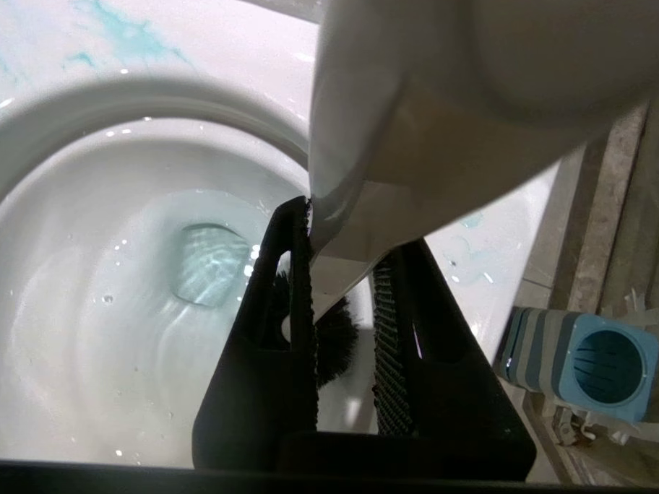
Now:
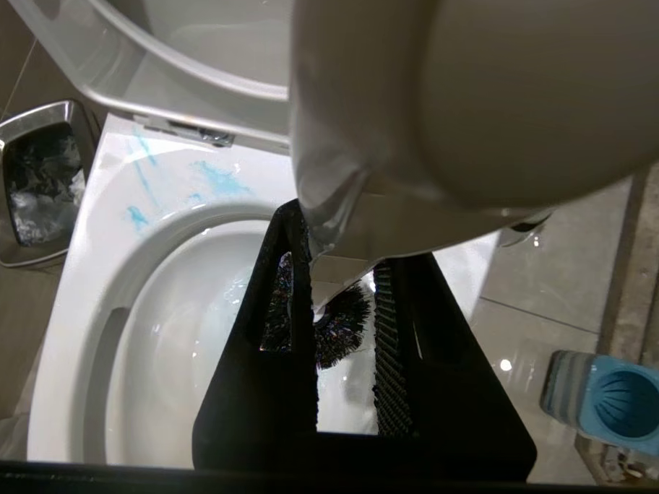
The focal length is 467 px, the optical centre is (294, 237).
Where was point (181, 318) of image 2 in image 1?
[57, 271]
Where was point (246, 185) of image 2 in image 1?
[176, 46]
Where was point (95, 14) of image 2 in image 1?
out of view
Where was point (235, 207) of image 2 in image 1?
[157, 87]
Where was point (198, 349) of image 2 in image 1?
[85, 317]
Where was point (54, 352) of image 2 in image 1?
out of view
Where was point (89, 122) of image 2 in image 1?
out of view
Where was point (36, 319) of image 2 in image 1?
out of view
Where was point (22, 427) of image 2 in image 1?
out of view
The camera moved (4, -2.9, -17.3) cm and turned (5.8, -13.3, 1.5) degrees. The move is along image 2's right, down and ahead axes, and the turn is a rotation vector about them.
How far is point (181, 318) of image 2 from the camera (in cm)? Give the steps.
Same point in image 1: (57, 271)
Lens distortion: small
Corrected for the turn = (57, 271) rotated by (-5.8, 13.3, -1.5) degrees = (180, 319)
Parallax in x = 180 − 181 = -1 px, too small to triangulate
Depth ≈ 56.4 cm
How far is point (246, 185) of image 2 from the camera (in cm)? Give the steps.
Same point in image 1: (176, 46)
Lens distortion: small
Corrected for the turn = (176, 46) rotated by (-5.8, 13.3, -1.5) degrees = (285, 106)
Parallax in y = 106 − 185 = -79 px
Pixels from centre = 106 − 237 = -131 px
Depth = (focal length × move down − pixels from centre × move ahead) ÷ parallax = (467 × (-2.9) − (-131) × (-17.3)) ÷ (-79) = (-1354.3 − 2266.3) ÷ (-79) = -3620.6 ÷ (-79) = 45.8 cm
